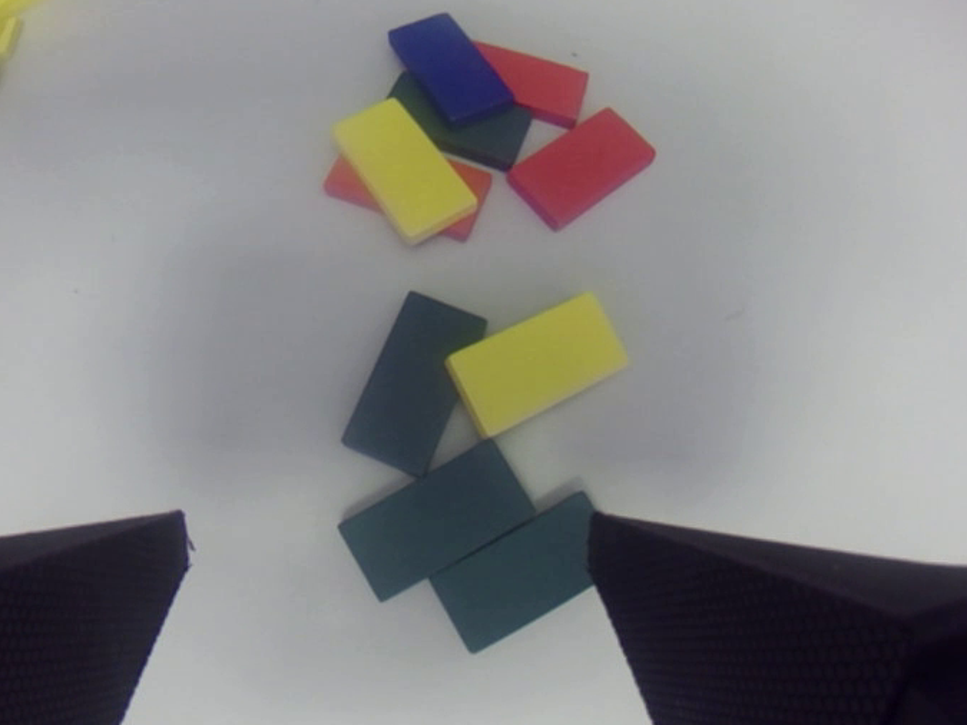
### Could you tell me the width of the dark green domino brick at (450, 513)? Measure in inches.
0.8

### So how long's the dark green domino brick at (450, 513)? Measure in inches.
1.6

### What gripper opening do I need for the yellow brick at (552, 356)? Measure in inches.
0.8

